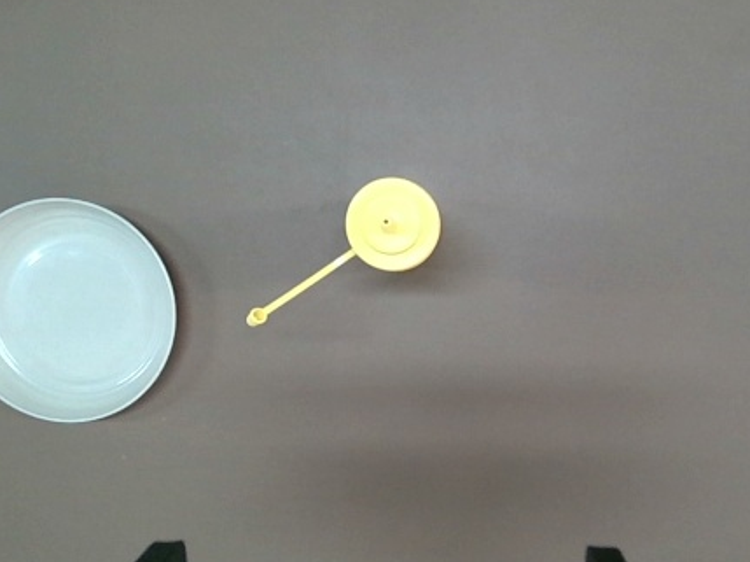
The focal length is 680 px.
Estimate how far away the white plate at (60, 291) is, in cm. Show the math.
Real span ~ 19.7 cm
Edge pixels: (63, 200), (63, 421)
Span in the image = 421 - 200 = 221 px
Distance from the camera = focal length * real span / span in the image = 680 * 19.7 / 221 = 60.6 cm
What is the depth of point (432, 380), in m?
0.62
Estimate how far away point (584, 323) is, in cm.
61.9
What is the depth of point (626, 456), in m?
0.63
